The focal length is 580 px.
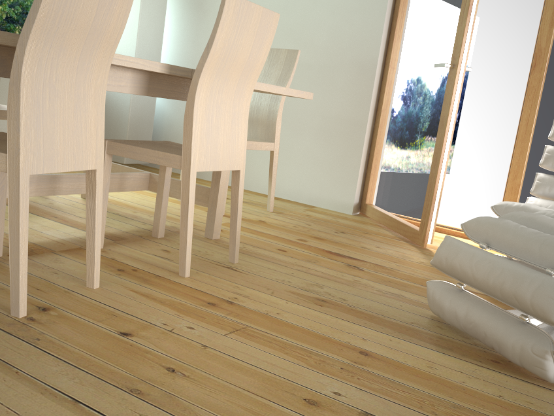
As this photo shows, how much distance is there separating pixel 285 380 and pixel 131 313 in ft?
1.78

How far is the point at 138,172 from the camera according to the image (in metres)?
2.93

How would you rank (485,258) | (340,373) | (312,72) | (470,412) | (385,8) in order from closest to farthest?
(470,412) < (340,373) < (485,258) < (385,8) < (312,72)

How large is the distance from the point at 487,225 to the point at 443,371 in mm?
586

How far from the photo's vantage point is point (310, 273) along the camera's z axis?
95.3 inches

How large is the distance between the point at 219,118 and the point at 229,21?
0.37 meters

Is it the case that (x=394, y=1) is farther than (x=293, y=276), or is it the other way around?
(x=394, y=1)

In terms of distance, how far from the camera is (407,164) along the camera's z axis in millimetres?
3500

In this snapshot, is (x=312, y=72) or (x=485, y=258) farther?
(x=312, y=72)

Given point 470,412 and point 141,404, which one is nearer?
point 141,404

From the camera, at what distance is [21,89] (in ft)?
4.89

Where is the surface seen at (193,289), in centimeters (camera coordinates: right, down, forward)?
(-29, 28, 202)

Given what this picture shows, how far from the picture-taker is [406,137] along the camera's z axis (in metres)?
3.55

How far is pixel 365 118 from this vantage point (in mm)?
3891

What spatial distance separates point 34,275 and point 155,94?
810mm

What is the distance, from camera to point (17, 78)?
1.49 meters

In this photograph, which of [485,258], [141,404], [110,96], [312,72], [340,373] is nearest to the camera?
[141,404]

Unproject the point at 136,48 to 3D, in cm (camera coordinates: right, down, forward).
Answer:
(-106, -120, 434)

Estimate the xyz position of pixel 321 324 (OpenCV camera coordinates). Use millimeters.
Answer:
(142, 373, 1869)

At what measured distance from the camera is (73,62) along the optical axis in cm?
164

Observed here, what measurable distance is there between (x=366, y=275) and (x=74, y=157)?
1.35m

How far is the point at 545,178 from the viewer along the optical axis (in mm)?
3020

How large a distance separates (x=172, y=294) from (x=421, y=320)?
872 mm
